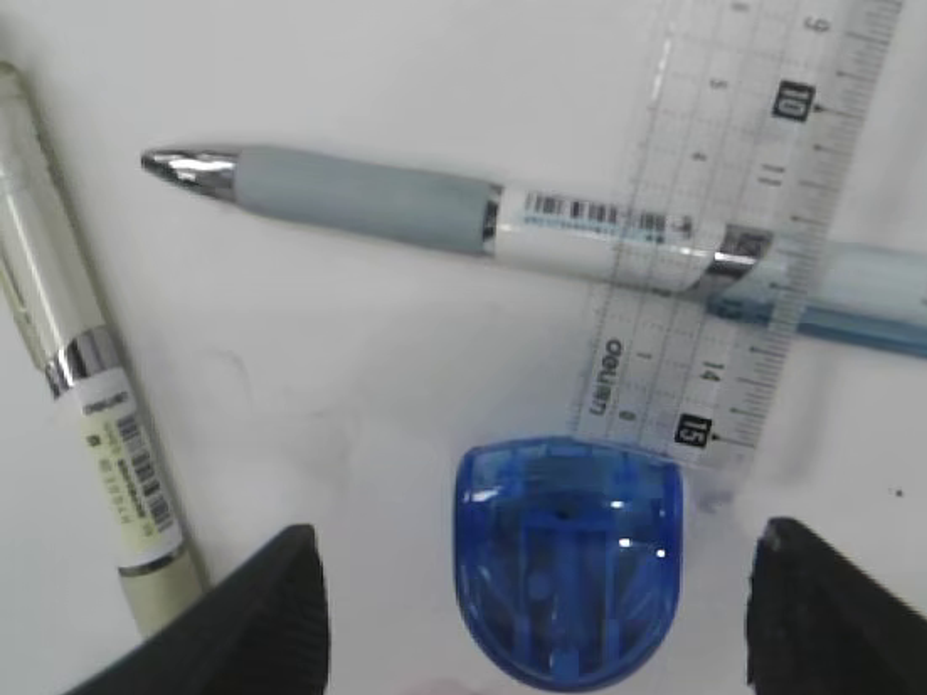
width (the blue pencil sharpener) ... 3.6 cm.
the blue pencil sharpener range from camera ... 13.2 cm.
